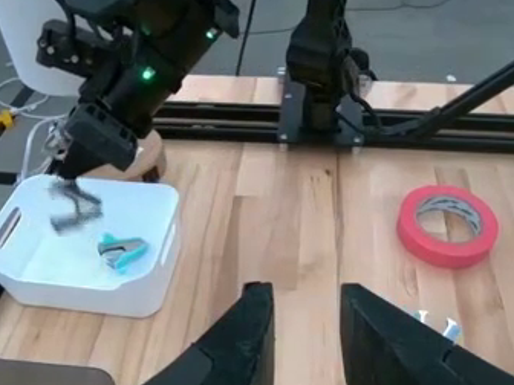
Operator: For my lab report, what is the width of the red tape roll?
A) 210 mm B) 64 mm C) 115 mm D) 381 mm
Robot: C)
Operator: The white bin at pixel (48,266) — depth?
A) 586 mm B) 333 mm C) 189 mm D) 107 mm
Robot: A)
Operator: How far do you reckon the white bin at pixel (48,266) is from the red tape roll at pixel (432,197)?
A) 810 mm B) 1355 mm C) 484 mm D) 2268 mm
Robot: C)
